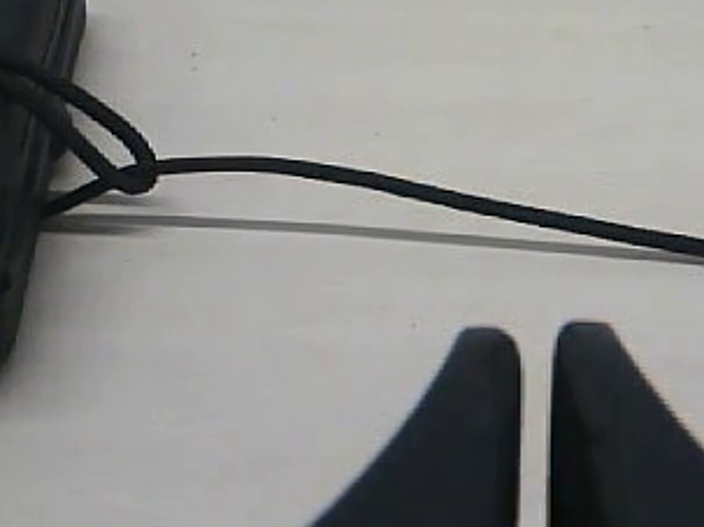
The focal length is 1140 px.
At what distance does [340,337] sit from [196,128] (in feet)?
0.505

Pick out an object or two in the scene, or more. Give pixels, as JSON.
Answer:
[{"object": "black cord", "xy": [572, 224]}]

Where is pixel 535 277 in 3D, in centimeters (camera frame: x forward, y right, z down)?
(41.4, 6.6, 0.5)

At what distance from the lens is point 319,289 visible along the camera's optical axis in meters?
0.421

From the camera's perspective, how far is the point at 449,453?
3.49 inches

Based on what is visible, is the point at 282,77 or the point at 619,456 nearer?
the point at 619,456

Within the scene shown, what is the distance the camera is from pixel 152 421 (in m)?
0.380

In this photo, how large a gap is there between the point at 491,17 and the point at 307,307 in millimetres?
227

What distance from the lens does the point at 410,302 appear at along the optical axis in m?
0.409

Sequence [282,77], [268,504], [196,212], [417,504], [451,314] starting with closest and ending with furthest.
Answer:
1. [417,504]
2. [268,504]
3. [451,314]
4. [196,212]
5. [282,77]

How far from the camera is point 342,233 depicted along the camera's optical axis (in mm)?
444

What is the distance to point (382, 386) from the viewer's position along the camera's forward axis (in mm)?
380

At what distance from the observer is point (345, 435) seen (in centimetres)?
36.6

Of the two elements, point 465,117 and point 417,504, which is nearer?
point 417,504

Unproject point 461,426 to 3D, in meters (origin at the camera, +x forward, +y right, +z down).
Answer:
(0.093, 0.009, 0.013)

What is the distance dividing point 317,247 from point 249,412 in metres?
0.083

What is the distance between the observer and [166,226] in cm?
45.8
